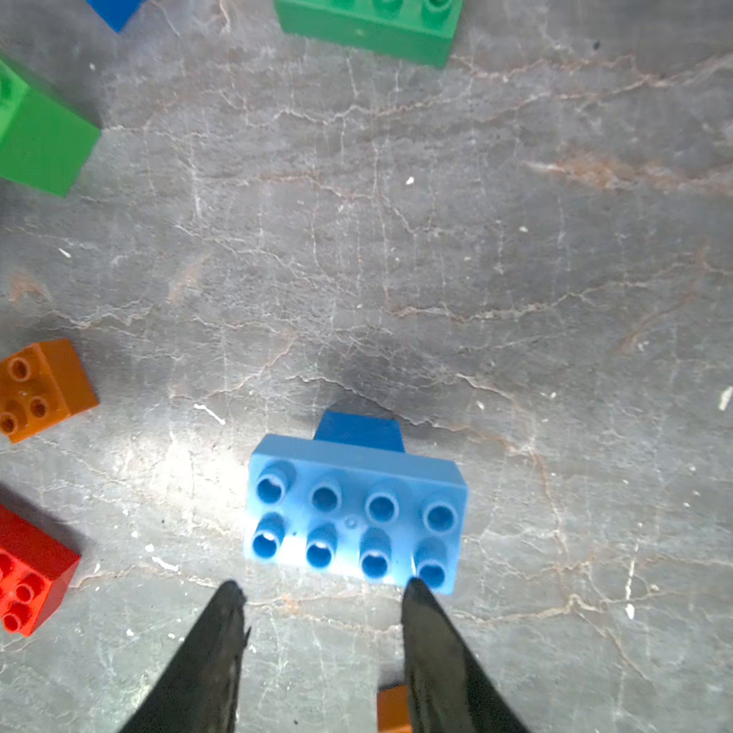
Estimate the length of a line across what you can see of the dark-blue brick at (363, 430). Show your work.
Physical size ≈ 3.3 cm
Edges: (318, 424), (402, 436)
Size in the image = sqrt((402 - 318)^2 + (436 - 424)^2) = 85 px
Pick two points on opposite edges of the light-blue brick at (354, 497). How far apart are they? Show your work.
Physical size ≈ 6.2 cm
Edges: (248, 479), (465, 516)
Size in the image = sqrt((465 - 248)^2 + (516 - 479)^2) = 220 px
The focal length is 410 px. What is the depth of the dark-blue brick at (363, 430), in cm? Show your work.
Distance from the camera = focal length * physical size / size in the image = 410 * 3.3 / 85 = 15.9 cm
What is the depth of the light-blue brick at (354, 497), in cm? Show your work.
Distance from the camera = focal length * physical size / size in the image = 410 * 6.2 / 220 = 11.6 cm
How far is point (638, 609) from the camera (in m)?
0.172
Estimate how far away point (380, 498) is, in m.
0.118
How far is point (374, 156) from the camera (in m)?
0.161
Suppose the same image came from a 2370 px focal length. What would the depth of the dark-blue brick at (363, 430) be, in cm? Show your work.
Distance from the camera = focal length * physical size / size in the image = 2370 * 3.3 / 85 = 92.0 cm
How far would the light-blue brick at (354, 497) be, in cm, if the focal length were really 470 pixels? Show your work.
Distance from the camera = focal length * physical size / size in the image = 470 * 6.2 / 220 = 13.2 cm
